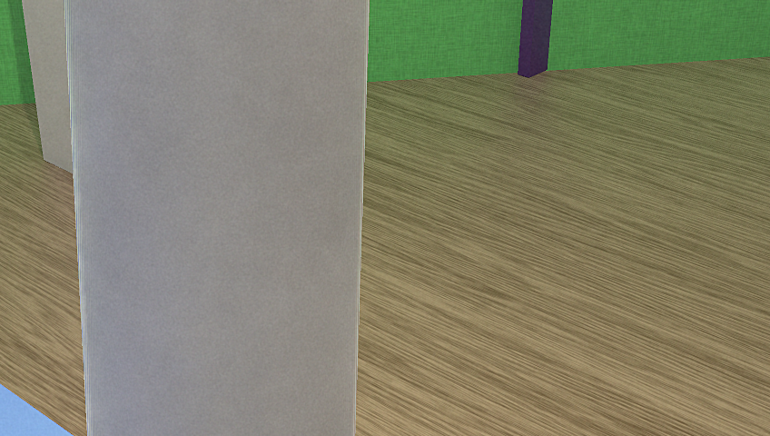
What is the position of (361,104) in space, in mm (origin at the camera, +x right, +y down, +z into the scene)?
(-6, -30, 298)

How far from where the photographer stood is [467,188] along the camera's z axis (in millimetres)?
2892

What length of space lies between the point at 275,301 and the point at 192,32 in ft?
0.236

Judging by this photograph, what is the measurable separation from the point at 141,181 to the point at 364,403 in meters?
1.830

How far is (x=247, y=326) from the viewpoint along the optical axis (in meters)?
0.287

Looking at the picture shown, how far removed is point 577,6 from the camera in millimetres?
3614

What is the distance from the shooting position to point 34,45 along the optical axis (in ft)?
9.321

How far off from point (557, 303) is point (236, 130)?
2.172 meters

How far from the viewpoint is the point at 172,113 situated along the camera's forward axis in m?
0.268

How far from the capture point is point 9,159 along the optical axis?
301.4 centimetres

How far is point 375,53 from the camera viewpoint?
11.609 feet

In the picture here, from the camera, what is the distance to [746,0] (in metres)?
3.734

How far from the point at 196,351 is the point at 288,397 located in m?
0.029

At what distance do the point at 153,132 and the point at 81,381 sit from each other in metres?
1.949

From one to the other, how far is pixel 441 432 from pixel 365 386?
0.637 ft

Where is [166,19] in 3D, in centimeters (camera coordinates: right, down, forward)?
(-5.1, -4.6, 26.1)

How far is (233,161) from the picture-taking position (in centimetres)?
27.2

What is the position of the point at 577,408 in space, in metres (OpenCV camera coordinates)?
(0.355, 0.350, 2.069)
